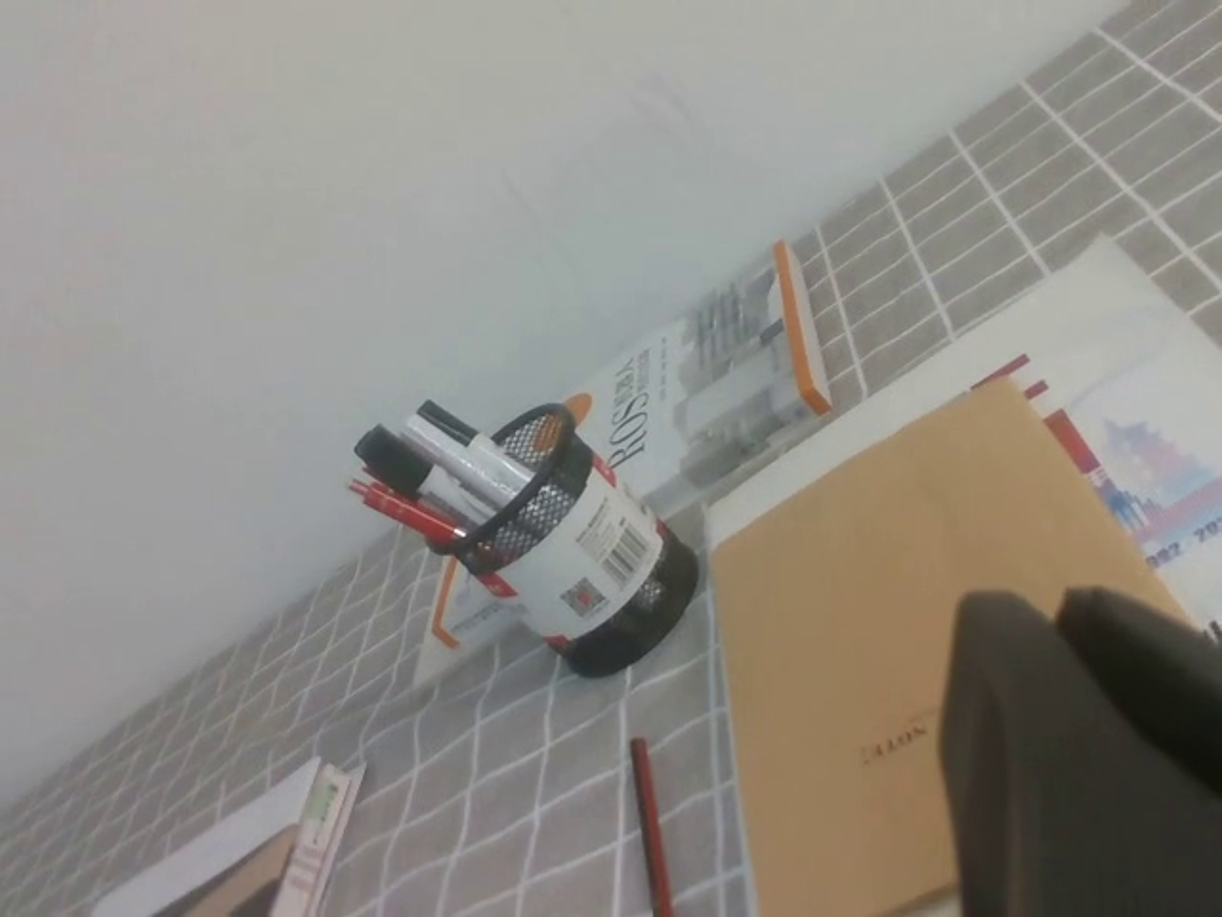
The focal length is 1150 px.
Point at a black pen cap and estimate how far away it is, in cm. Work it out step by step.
Location: (392, 463)
Edges: (360, 438), (420, 482)
Span in pixels = sqrt((420 - 360)^2 + (482 - 438)^2) = 74 px
Actual span ≈ 3.3 cm
Depth = focal length * actual span / span in pixels = 1150 * 3.3 / 74 = 51.3 cm
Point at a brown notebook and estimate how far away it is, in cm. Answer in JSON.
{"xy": [842, 583], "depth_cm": 42.0}
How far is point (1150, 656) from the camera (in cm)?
9.7
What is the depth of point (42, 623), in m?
0.996
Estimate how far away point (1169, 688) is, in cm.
9.4
